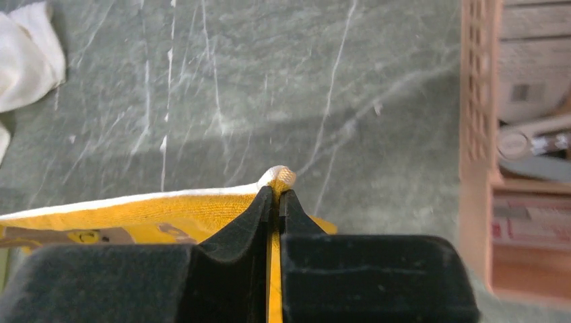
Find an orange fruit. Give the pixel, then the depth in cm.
No orange fruit in view, so I can't say.
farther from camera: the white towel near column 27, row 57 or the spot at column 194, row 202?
the white towel near column 27, row 57
